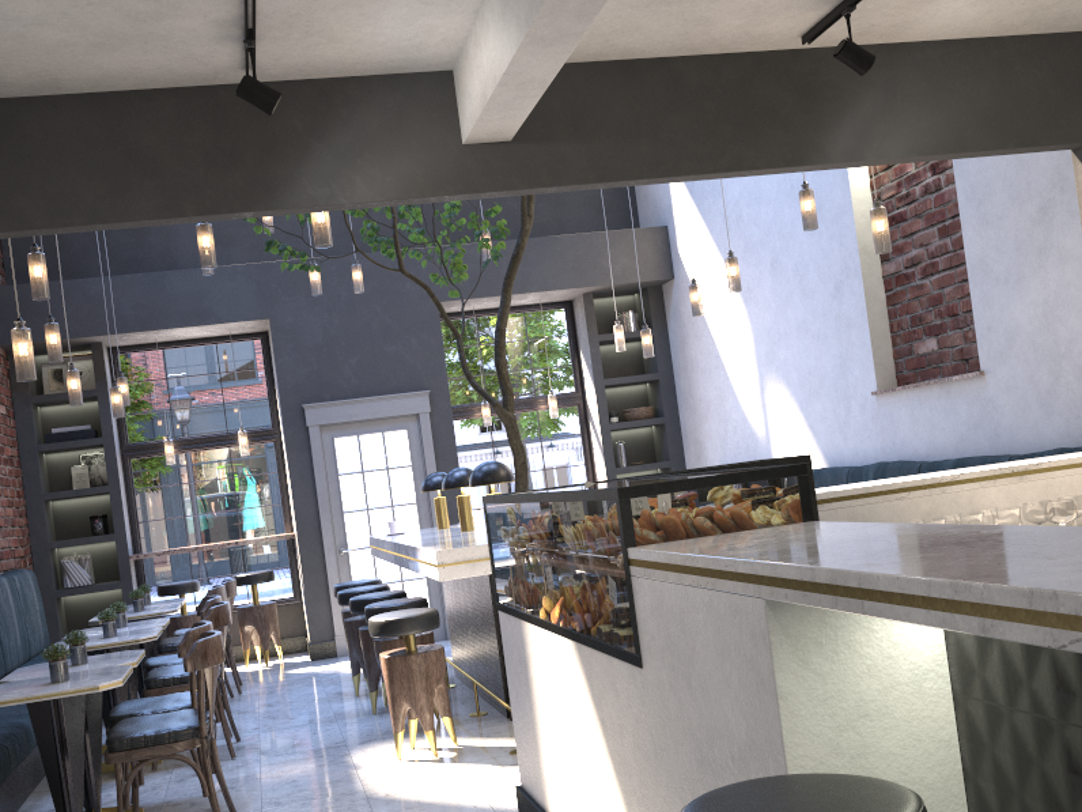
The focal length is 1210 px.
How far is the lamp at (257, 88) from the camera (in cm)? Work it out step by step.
Edge pixels: (246, 47), (280, 100)
True size ≈ 21.9 cm
Apparent size = sqrt((280 - 246)^2 + (100 - 47)^2) = 63 px
Depth = focal length * true size / apparent size = 1210 * 21.9 / 63 = 420.6 cm
